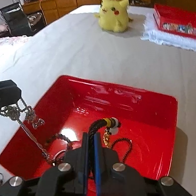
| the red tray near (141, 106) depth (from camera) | 304 mm |
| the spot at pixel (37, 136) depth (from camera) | 291 mm |
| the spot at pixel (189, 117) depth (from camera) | 301 mm |
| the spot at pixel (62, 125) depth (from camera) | 328 mm |
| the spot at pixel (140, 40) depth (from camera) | 552 mm |
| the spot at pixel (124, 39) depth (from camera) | 563 mm |
